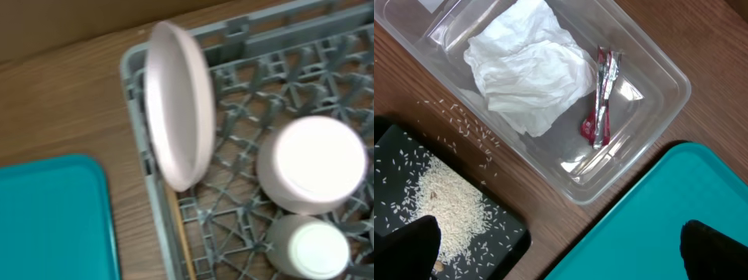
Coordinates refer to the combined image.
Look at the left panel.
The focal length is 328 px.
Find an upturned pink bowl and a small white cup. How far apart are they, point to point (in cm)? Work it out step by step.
Upturned pink bowl: pixel (312, 164), depth ≈ 35.8 cm
Small white cup: pixel (309, 250), depth ≈ 32.3 cm
Difference across the image ≈ 8.9 cm
Depth difference = 35.8 − 32.3 = 3.5 cm
Distance = √(difference across the image² + depth difference²) = √(8.9² + 3.5²) = 9.6 cm
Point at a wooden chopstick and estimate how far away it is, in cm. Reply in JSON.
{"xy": [184, 247], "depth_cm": 41.9}
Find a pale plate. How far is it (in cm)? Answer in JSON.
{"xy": [176, 101], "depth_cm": 37.7}
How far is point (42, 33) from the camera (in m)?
0.508
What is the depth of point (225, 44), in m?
0.433
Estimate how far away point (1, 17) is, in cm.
45.8
